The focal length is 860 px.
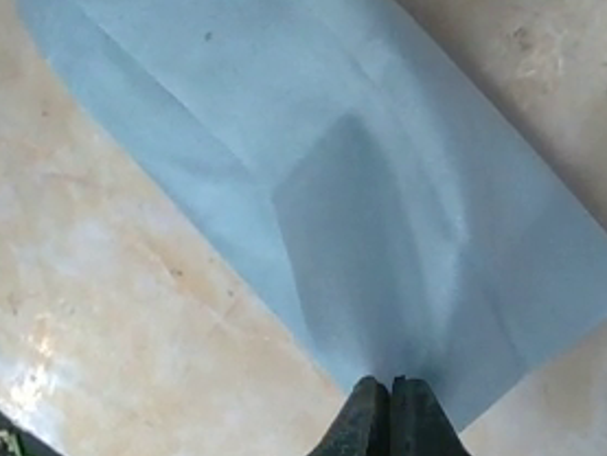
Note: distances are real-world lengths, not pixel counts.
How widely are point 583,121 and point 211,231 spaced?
82 millimetres

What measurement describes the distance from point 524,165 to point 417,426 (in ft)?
0.21

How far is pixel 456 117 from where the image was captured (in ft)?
0.53

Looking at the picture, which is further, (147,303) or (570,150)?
(147,303)

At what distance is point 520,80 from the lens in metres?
0.16

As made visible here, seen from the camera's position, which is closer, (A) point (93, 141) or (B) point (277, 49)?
(B) point (277, 49)

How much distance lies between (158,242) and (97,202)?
0.02m

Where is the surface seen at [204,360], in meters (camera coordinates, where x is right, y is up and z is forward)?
(-0.022, -0.031, 0.203)

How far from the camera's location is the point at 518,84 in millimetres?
161

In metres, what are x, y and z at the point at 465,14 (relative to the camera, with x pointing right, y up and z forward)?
(0.031, 0.040, 0.162)

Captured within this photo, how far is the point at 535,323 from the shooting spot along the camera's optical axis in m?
0.16

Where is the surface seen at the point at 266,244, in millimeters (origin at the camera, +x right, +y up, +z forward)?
(-7, -4, 185)

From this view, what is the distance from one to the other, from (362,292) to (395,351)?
1.4 cm

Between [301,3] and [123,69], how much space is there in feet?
0.14

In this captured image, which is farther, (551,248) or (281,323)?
(281,323)

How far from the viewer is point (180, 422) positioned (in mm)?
209

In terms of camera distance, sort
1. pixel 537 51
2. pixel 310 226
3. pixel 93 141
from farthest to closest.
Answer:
pixel 93 141, pixel 310 226, pixel 537 51

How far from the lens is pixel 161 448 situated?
0.700 ft

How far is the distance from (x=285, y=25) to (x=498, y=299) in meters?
0.07

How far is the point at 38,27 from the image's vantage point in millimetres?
197

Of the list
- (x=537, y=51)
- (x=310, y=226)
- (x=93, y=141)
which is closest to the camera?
(x=537, y=51)

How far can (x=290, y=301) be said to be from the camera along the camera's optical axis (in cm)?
18.5

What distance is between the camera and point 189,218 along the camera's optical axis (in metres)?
0.19
